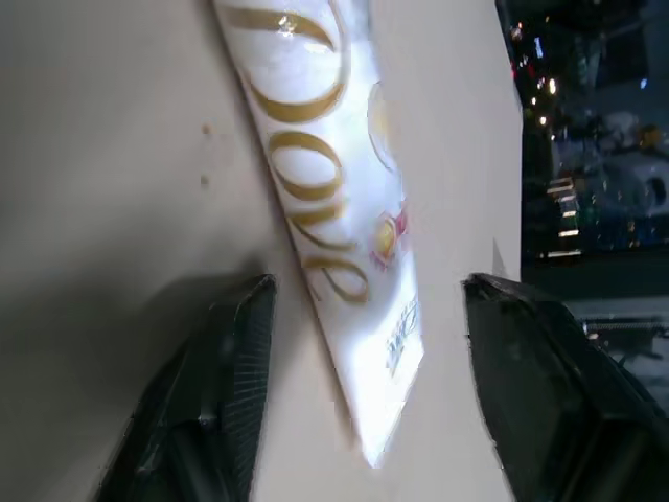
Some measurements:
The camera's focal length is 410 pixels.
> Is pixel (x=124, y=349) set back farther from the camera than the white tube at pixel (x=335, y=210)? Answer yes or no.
no
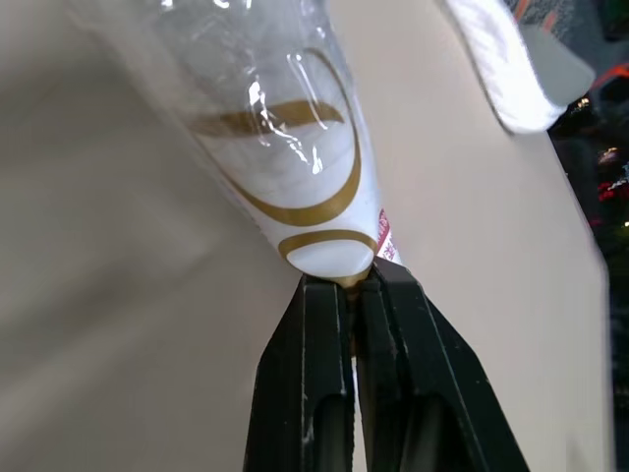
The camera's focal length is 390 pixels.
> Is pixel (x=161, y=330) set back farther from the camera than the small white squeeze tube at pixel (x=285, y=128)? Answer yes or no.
yes
